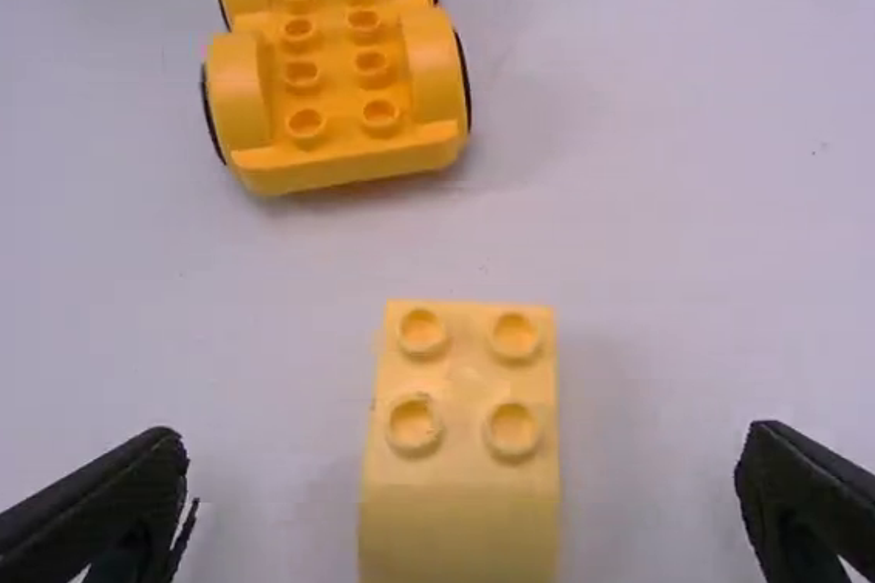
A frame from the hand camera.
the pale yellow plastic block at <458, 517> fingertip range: 8 millimetres
